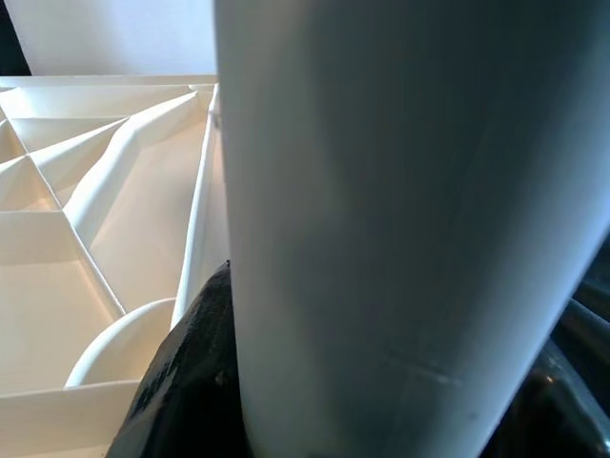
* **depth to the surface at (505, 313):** 6 centimetres
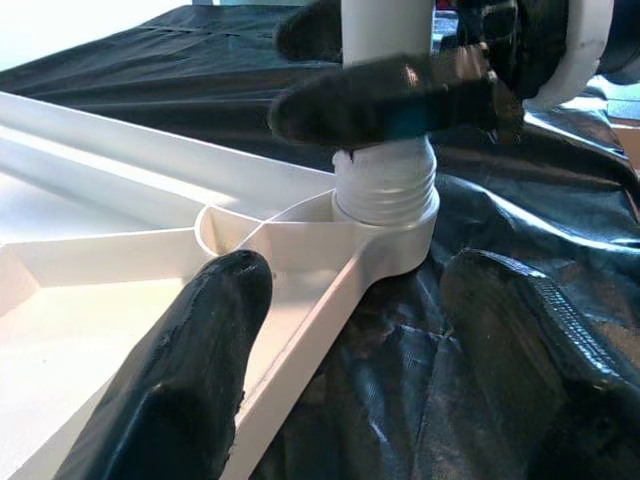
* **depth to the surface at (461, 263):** 10 centimetres
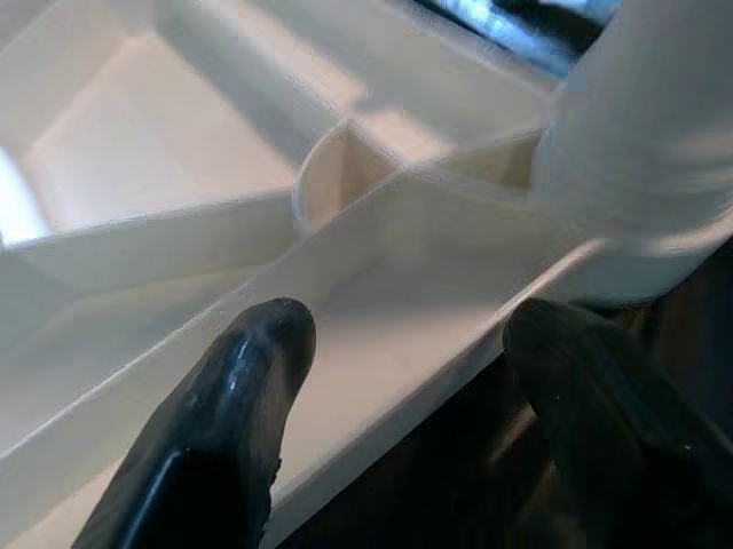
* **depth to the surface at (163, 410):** 6 centimetres
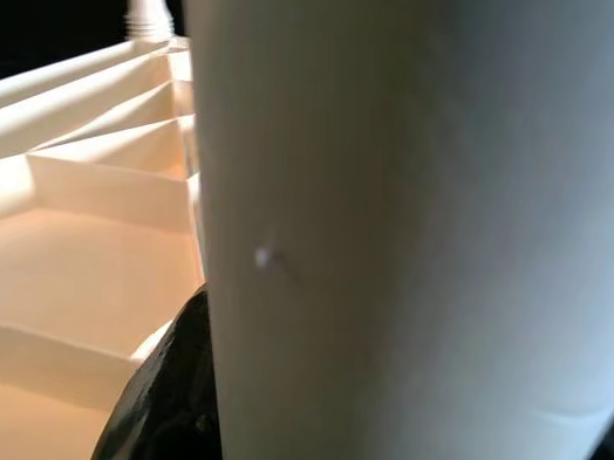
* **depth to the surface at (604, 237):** 5 centimetres
